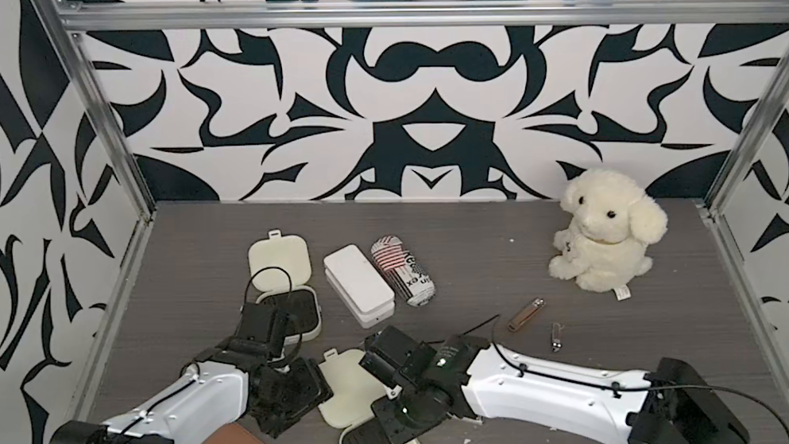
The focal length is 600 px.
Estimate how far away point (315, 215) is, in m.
1.249
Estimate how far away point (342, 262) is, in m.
1.073
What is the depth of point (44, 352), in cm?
94.4
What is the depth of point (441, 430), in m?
0.932
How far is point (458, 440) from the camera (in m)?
0.918
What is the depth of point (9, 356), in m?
0.866
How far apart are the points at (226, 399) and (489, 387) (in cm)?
26.8
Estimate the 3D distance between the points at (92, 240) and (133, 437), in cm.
71.9
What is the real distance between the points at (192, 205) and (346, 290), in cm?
42.7
